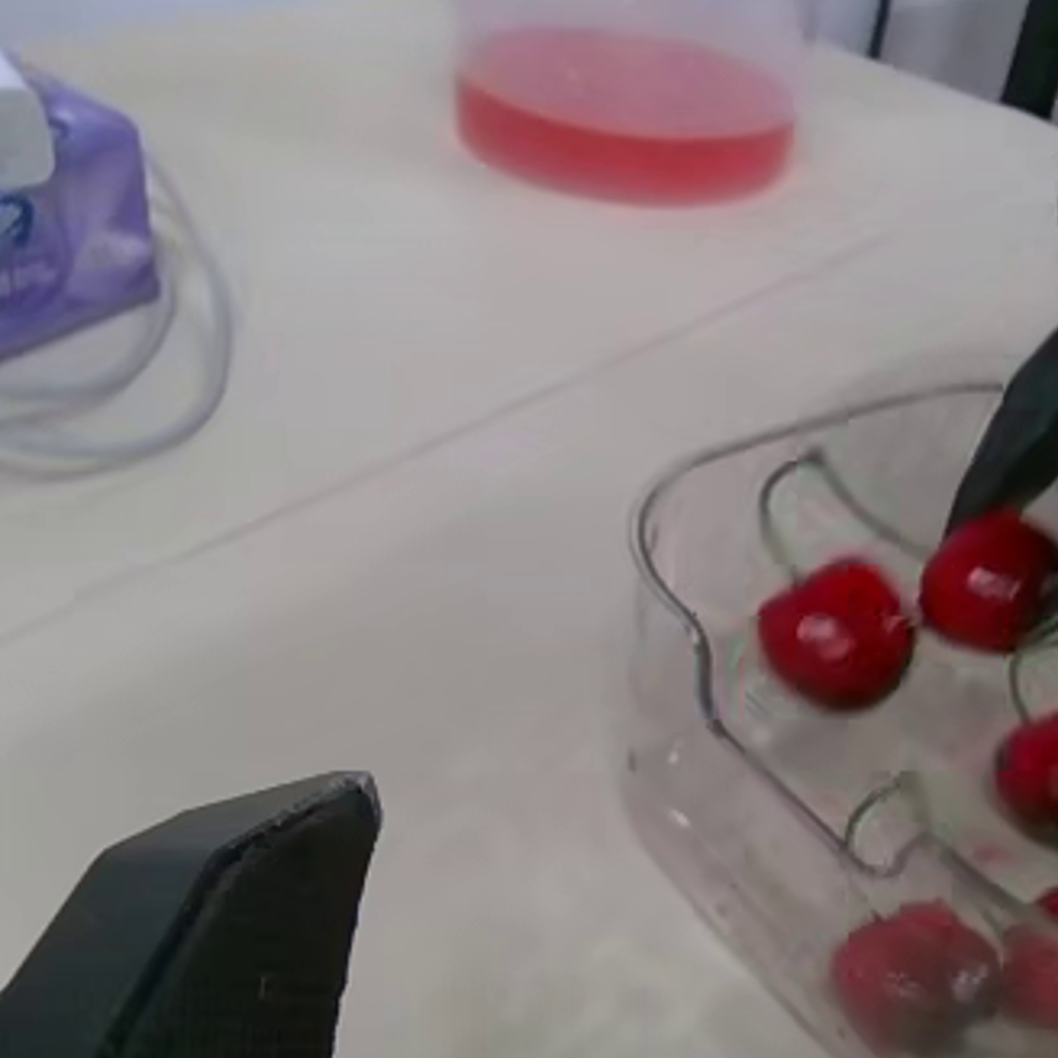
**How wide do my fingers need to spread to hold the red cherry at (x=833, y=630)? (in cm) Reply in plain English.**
The true width of the red cherry at (x=833, y=630) is 3.6 cm.

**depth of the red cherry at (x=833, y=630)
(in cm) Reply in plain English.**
In this image, the depth of the red cherry at (x=833, y=630) is roughly 31.2 cm.

